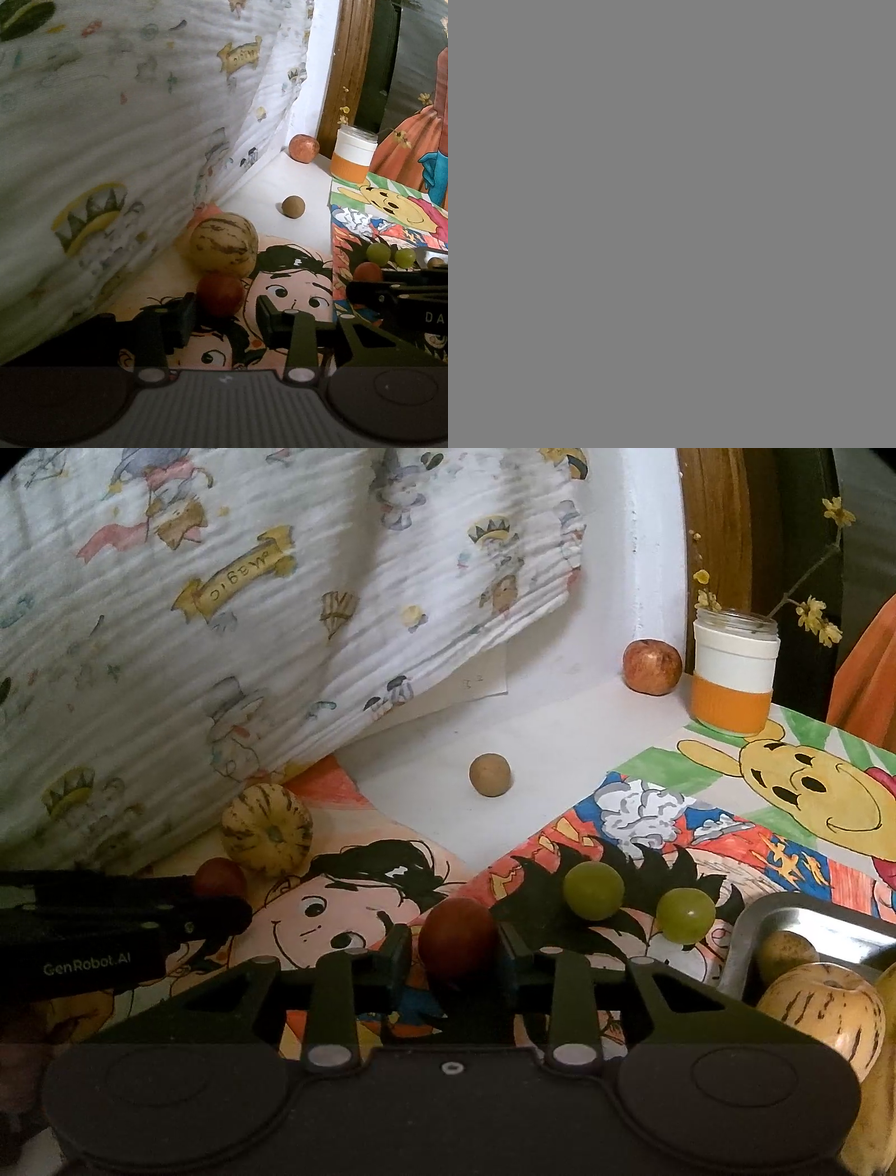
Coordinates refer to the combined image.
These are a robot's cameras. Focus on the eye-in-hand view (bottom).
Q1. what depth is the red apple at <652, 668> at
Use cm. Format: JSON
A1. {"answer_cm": 36}

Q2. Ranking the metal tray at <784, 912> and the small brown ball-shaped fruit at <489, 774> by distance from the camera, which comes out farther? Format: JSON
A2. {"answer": "small brown ball-shaped fruit"}

